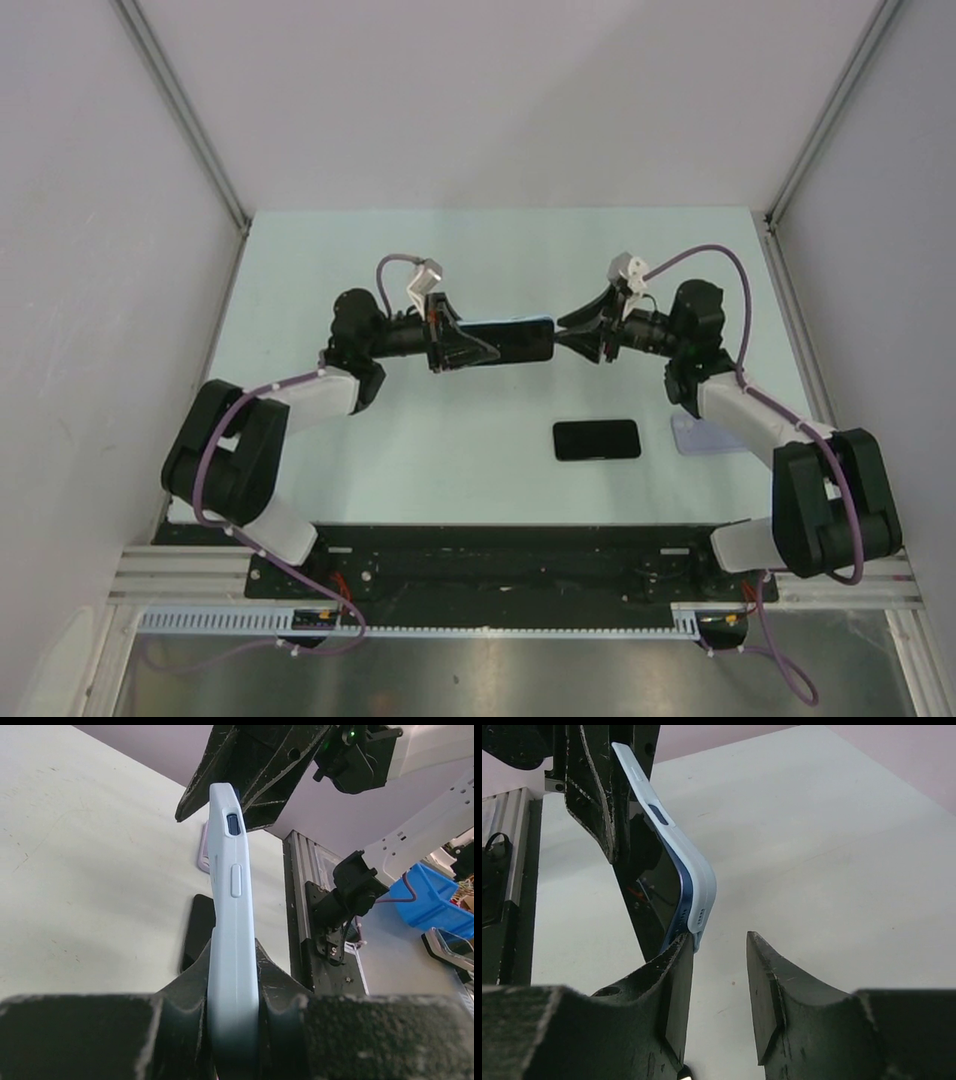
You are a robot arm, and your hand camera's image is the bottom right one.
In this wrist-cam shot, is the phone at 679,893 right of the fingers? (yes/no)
no
